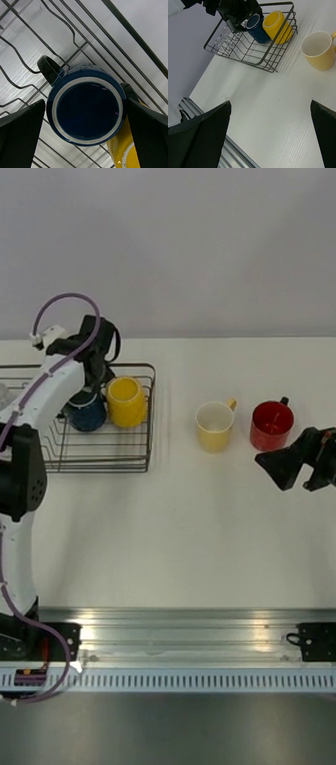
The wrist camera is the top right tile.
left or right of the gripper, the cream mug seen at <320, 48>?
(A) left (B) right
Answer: B
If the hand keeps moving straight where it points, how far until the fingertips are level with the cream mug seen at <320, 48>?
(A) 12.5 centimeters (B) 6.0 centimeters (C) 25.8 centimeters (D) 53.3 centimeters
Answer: C
